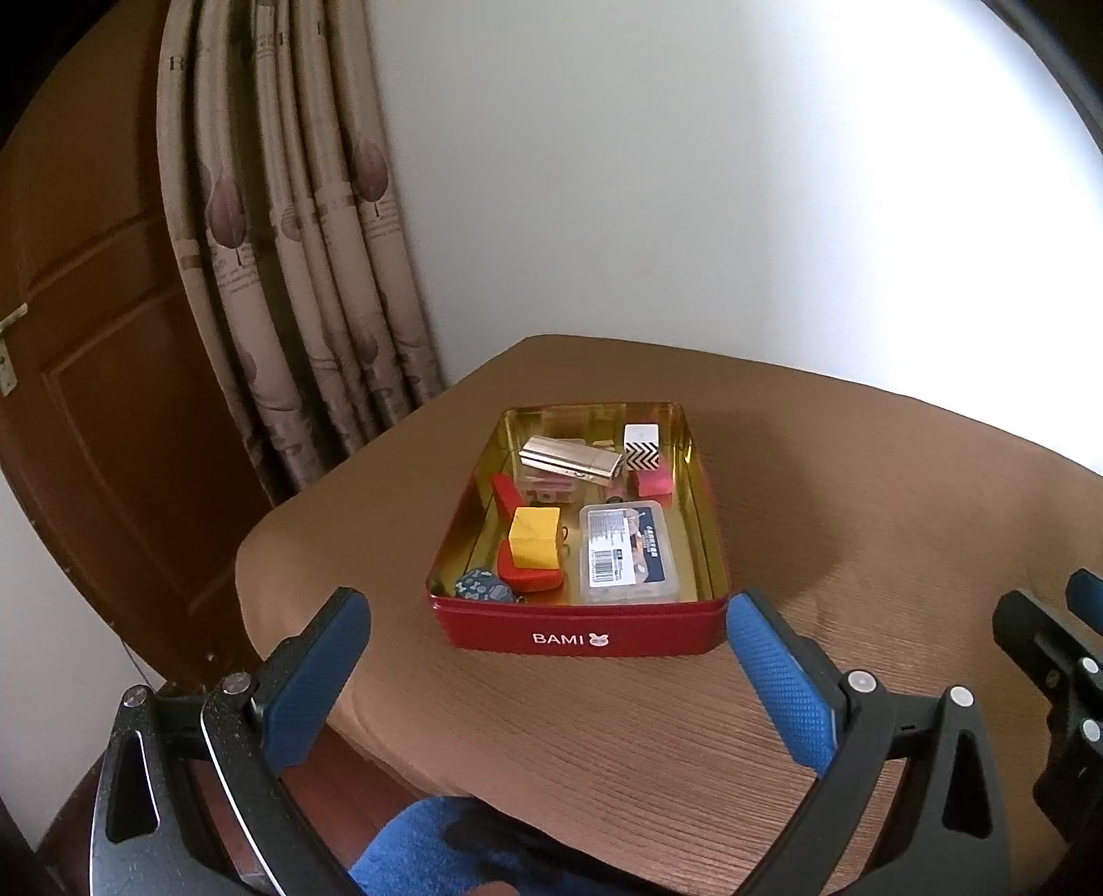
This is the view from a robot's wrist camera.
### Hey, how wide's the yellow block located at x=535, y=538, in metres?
roughly 0.034 m

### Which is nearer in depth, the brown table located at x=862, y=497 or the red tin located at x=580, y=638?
the red tin

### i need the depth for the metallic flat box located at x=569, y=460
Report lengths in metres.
roughly 0.370 m

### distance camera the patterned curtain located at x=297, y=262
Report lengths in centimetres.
roughly 63.5 cm

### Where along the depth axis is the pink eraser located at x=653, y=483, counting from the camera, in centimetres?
roughly 36.9 cm

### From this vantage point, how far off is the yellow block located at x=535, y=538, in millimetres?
roughly 290 mm

